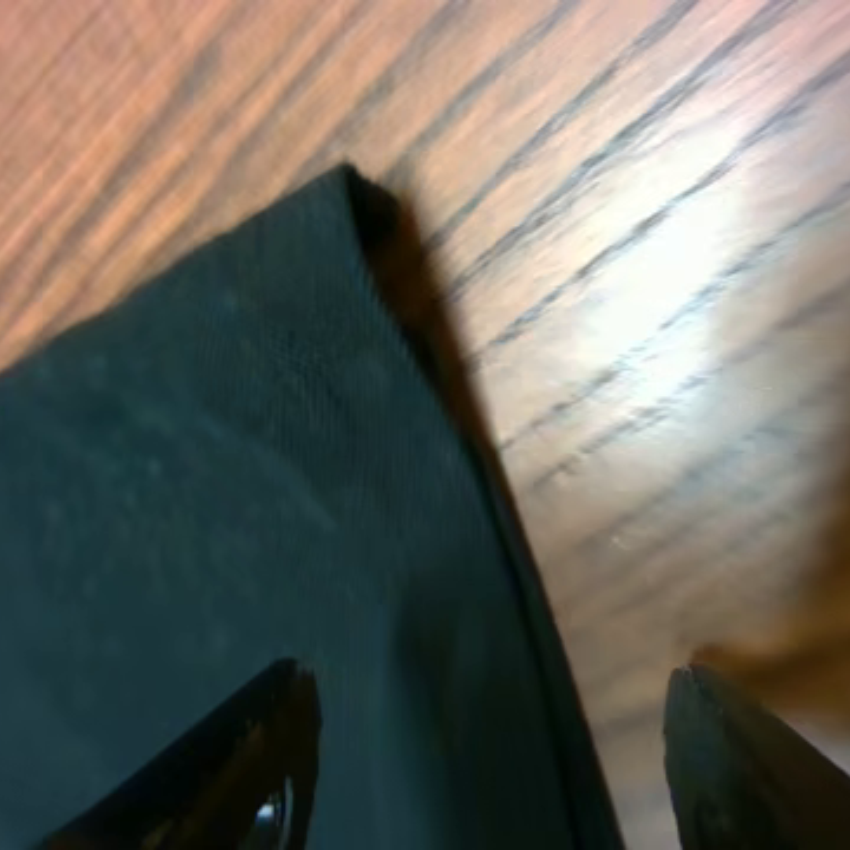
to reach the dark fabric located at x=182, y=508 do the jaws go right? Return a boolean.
false
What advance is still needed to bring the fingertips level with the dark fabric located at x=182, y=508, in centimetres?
4.2 centimetres
